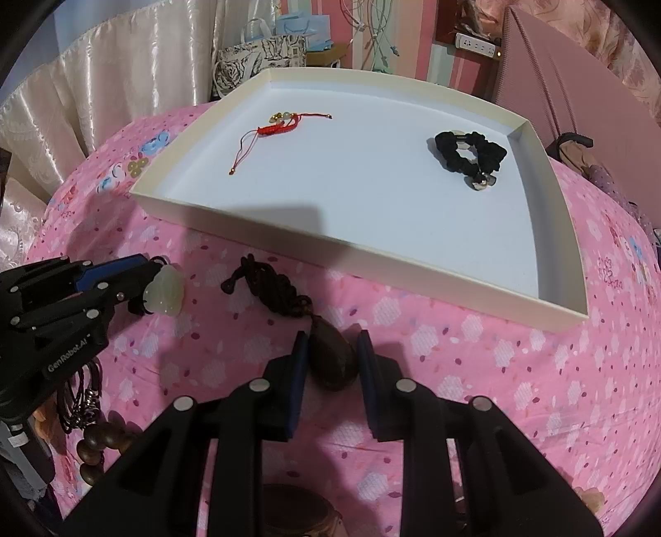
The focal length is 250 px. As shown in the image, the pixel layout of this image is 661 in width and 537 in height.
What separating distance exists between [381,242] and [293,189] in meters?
0.076

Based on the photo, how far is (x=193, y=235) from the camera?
16.5cm

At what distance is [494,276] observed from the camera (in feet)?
0.462

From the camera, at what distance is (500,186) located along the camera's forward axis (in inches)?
7.03

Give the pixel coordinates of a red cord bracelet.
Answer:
(277, 128)

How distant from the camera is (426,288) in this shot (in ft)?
0.421

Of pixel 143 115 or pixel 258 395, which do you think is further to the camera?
pixel 143 115

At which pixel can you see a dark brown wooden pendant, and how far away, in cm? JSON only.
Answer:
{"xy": [331, 358], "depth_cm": 10.8}

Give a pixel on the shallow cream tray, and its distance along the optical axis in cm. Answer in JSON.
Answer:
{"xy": [350, 257], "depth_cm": 12.6}

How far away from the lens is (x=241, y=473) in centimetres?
4.1

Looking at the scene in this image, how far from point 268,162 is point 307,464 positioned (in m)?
0.212

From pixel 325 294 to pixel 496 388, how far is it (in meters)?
0.114

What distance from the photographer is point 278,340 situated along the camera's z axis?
12.9cm

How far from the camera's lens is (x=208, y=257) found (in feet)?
0.511

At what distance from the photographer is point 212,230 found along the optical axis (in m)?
0.155

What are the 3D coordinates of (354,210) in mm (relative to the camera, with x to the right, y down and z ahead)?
(16, -41, 167)

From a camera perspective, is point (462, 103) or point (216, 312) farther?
point (462, 103)

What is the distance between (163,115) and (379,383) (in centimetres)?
45.7

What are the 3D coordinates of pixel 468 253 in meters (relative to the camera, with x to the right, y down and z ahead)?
(0.090, -0.011, 0.149)
